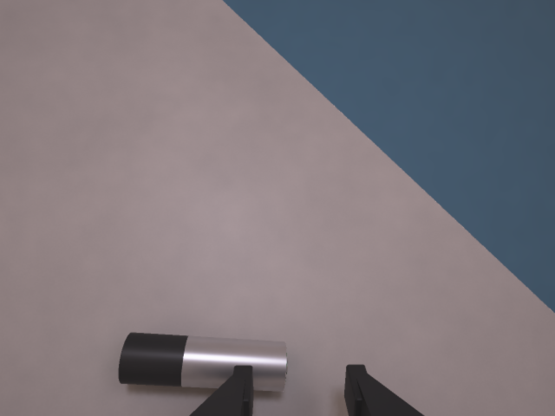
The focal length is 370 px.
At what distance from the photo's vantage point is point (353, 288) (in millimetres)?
196

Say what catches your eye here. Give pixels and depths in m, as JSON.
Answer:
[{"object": "battery", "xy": [200, 360], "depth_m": 0.154}]

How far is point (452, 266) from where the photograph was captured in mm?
208

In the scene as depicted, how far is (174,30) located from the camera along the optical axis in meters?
0.252

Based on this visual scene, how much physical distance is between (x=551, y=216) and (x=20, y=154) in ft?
4.799

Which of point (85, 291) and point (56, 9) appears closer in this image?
point (85, 291)

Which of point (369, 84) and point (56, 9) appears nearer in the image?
point (56, 9)

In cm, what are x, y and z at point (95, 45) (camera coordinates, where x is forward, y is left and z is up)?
(23.9, 11.9, 10.6)

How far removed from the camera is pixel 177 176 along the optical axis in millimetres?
209

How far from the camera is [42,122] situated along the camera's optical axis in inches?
8.35

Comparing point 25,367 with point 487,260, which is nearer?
point 25,367

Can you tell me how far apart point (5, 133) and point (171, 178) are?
0.317 feet

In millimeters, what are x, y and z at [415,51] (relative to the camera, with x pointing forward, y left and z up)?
(1444, -547, 619)

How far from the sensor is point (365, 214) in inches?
8.42

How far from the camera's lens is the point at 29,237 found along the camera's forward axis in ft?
0.609

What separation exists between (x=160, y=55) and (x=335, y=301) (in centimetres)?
19.1

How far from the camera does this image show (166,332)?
6.93 inches

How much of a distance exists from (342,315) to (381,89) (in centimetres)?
130.4
